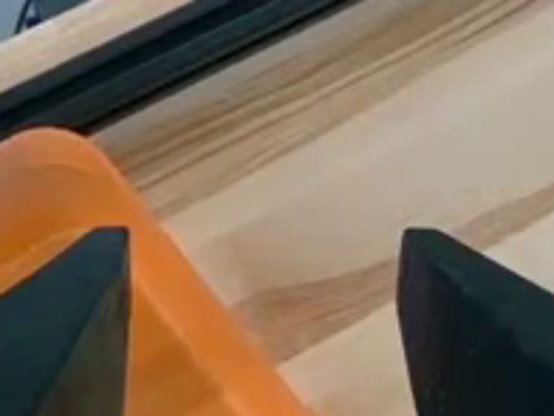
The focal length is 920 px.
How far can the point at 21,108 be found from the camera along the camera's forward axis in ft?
0.975

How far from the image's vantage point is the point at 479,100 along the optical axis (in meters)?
0.320

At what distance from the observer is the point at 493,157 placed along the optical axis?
1.034 feet

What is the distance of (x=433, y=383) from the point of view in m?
0.099

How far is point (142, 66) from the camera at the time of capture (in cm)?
30.6

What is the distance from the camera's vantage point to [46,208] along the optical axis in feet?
0.904

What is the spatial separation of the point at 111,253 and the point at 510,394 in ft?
0.135

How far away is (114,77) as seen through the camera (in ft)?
0.995

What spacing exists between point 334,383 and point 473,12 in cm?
13.9

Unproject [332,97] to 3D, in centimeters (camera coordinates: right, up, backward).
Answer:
(1.8, 3.9, -31.6)

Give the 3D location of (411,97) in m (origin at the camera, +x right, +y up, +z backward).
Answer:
(0.045, 0.039, -0.319)

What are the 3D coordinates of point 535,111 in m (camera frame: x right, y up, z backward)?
(0.088, 0.034, -0.321)

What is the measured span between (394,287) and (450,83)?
0.245ft

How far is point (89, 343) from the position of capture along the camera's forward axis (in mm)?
77

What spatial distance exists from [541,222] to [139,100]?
13.9cm

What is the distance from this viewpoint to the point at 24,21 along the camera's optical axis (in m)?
1.252
